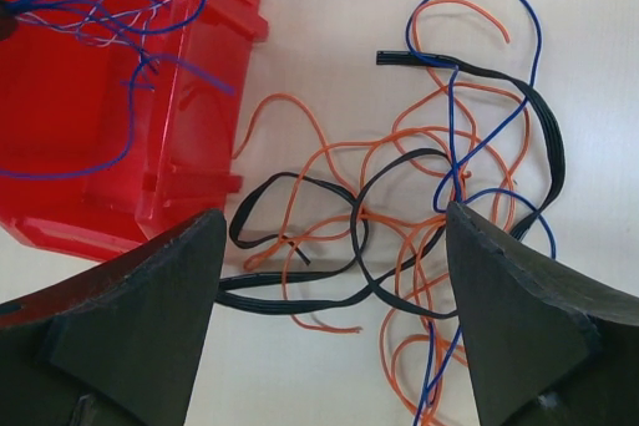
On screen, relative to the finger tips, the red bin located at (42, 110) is higher.
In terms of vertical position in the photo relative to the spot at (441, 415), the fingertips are further up.
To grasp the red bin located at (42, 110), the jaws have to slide left.
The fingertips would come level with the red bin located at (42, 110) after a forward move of 0.113 metres.
